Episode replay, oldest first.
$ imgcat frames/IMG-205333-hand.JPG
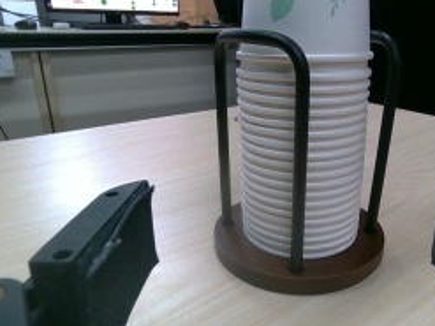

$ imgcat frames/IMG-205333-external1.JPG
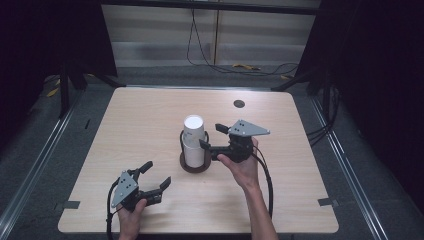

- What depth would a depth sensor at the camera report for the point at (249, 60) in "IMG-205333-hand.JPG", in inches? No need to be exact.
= 8
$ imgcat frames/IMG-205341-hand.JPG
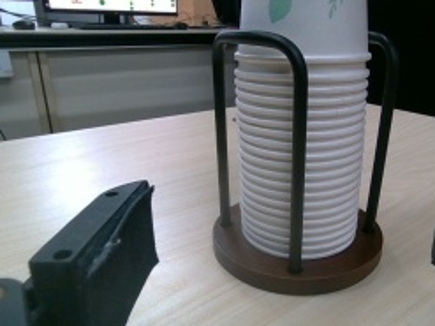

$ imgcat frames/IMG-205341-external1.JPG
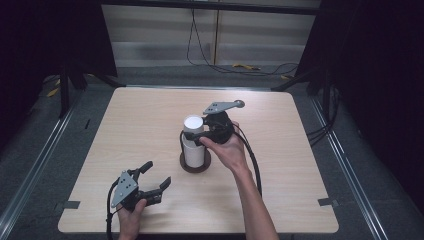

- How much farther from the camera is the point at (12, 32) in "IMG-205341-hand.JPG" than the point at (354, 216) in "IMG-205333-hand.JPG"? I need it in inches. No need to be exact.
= 44
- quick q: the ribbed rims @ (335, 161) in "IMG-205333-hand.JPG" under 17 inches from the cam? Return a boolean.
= True
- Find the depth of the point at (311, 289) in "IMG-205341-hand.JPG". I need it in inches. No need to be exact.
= 8
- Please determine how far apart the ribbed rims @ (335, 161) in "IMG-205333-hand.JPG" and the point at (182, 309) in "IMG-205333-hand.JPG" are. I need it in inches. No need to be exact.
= 4
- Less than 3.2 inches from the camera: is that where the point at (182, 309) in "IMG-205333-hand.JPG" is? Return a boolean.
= False
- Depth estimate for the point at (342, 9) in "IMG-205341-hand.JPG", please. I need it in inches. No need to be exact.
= 7
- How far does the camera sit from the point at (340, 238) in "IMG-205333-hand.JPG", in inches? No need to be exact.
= 8
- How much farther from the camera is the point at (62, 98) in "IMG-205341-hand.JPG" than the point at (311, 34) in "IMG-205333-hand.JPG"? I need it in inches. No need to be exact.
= 52
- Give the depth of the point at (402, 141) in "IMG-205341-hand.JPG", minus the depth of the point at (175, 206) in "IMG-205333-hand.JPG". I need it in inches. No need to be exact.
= 6
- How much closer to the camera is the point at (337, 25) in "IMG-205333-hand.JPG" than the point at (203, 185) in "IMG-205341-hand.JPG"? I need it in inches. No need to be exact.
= 7
